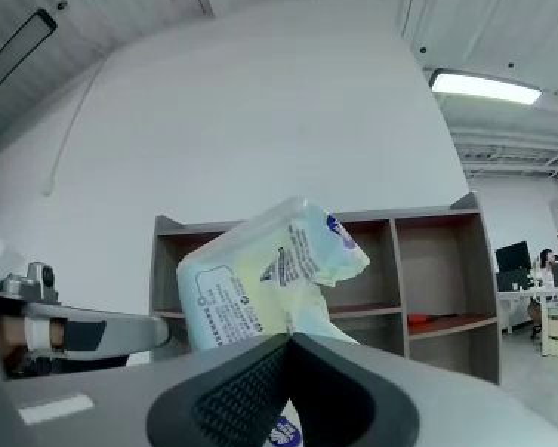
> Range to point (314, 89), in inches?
31 in.
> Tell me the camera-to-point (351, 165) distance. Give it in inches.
27 in.
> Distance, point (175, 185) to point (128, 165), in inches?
12 in.
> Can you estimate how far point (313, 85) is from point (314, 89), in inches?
1 in.
